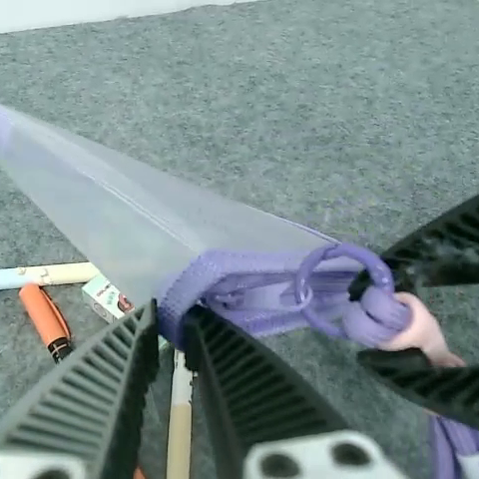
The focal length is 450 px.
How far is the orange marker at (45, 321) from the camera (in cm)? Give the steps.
True span ~ 1.6 cm
Edge pixels: (35, 327), (61, 312)
Span in pixels = sqrt((61 - 35)**2 + (327 - 312)**2) = 30 px
Depth = focal length * true span / span in pixels = 450 * 1.6 / 30 = 24.0 cm
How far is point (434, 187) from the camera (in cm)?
37.9
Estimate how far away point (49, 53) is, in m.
0.43
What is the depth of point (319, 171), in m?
0.37
